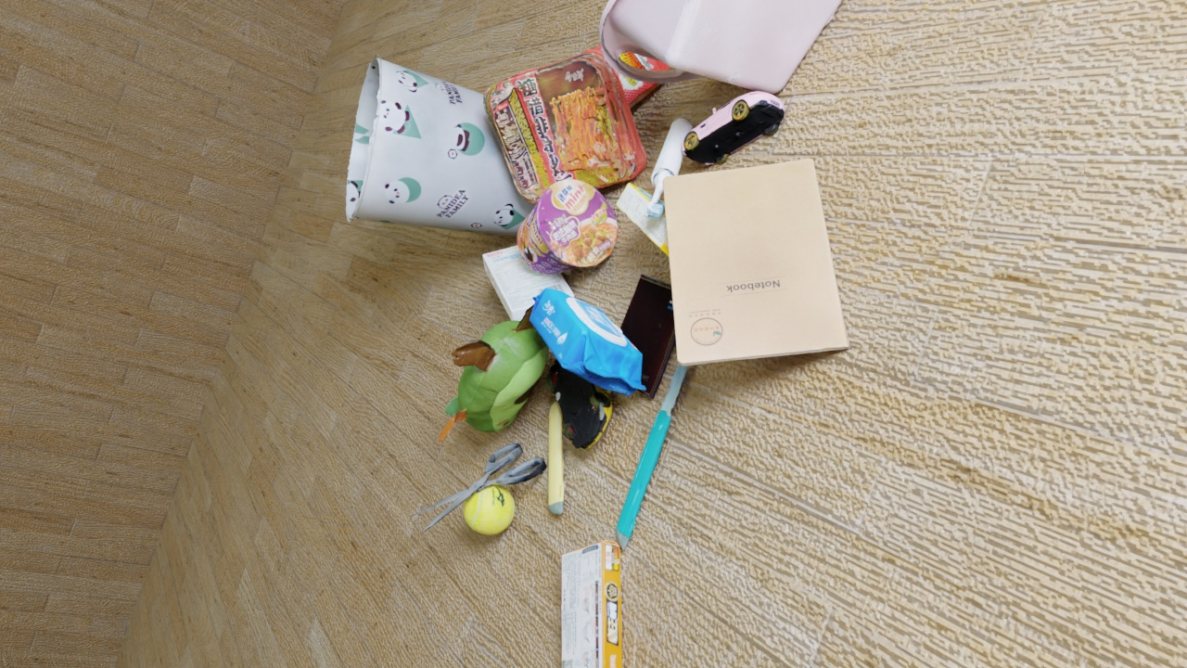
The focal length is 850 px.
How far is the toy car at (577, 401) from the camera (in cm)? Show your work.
Edges: (558, 364), (580, 448)
Real span across the line of sight ≈ 10.2 cm
Span in pixels = √((580 − 558)² + (448 − 364)²) = 87 px
Distance = focal length × real span ÷ span in pixels = 850 × 10.2 ÷ 87 = 99.7 cm
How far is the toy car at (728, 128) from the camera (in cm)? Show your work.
Edges: (684, 155), (781, 100)
Real span across the line of sight ≈ 11.7 cm
Span in pixels = √((781 − 684)² + (155 − 100)²) = 112 px
Distance = focal length × real span ÷ span in pixels = 850 × 11.7 ÷ 112 = 88.8 cm
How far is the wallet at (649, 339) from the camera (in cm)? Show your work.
Edges: (641, 275), (651, 399)
Real span across the line of sight ≈ 13.8 cm
Span in pixels = √((651 − 641)² + (399 − 275)²) = 124 px
Distance = focal length × real span ÷ span in pixels = 850 × 13.8 ÷ 124 = 94.6 cm
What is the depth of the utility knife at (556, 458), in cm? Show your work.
Edges: (554, 401), (556, 514)
Real span across the line of sight ≈ 13.7 cm
Span in pixels = √((556 − 554)² + (514 − 401)²) = 113 px
Distance = focal length × real span ÷ span in pixels = 850 × 13.7 ÷ 113 = 103.1 cm
